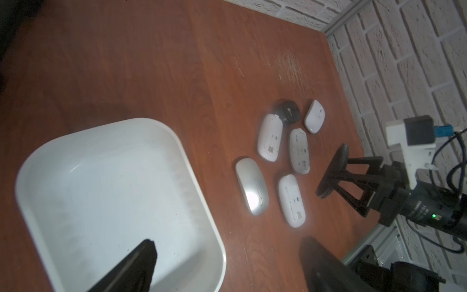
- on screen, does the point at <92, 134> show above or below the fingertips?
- above
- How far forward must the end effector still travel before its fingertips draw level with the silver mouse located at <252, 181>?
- 20.8 cm
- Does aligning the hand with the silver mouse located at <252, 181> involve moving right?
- yes
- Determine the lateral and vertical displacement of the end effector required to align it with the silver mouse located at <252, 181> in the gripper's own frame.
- right 4.5 cm; down 11.7 cm
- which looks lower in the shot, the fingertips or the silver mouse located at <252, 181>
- the fingertips
